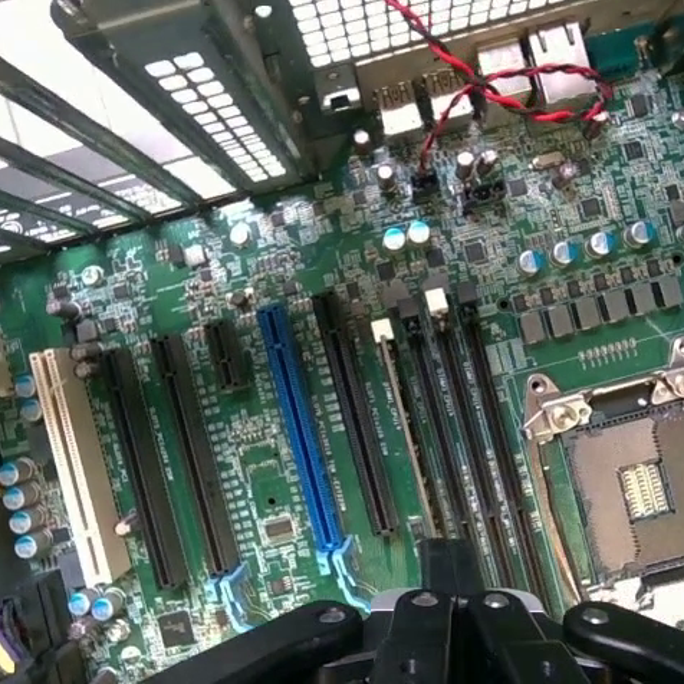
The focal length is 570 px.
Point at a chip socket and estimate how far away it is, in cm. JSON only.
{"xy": [643, 482], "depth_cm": 20.8}
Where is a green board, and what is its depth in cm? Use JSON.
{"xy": [316, 234], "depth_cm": 21.3}
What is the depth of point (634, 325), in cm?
20.9
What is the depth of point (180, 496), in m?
0.211
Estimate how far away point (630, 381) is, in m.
0.203
